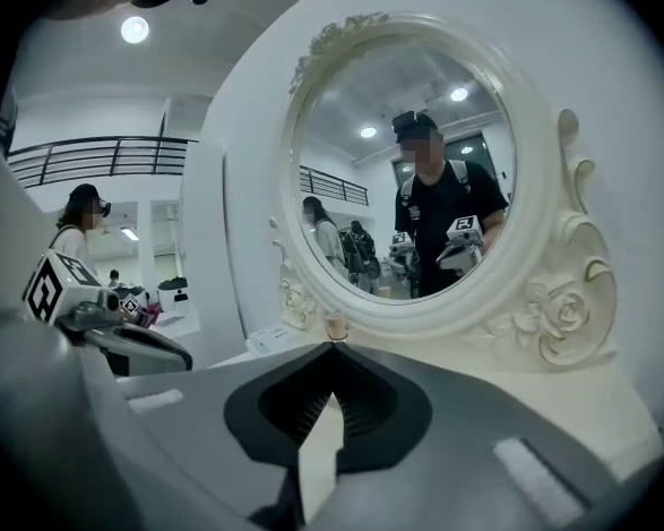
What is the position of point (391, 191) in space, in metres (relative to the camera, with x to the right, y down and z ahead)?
(0.105, -0.130, 0.276)

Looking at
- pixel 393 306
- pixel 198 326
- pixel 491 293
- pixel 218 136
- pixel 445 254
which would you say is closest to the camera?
pixel 491 293

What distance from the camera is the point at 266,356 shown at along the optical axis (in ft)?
1.15

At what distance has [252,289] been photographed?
2.481 ft

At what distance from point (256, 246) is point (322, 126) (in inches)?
19.53

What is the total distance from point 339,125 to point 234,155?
79.0cm

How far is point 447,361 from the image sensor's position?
20.6 cm

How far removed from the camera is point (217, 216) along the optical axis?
35.96 inches

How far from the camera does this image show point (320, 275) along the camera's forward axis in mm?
367

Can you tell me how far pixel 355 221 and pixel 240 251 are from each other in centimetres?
69.8

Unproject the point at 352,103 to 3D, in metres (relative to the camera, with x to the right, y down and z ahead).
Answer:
(0.041, -0.347, 0.282)

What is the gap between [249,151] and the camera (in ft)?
2.06

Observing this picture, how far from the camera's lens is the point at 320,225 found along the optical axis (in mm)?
389

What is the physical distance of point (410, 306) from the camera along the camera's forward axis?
0.25 m

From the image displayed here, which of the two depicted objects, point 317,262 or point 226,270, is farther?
point 226,270

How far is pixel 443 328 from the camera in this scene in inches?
7.85

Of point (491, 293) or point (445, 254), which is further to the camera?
point (445, 254)

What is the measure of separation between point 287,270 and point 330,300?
0.542 ft

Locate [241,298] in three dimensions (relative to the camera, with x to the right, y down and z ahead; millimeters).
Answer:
(-515, 188, 910)

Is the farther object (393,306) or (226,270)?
(226,270)

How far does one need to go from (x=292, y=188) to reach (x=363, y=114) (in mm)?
247

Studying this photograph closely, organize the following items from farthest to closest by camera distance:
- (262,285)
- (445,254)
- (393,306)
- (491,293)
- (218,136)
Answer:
(218,136) → (262,285) → (393,306) → (445,254) → (491,293)

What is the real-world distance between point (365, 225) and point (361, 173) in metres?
0.10
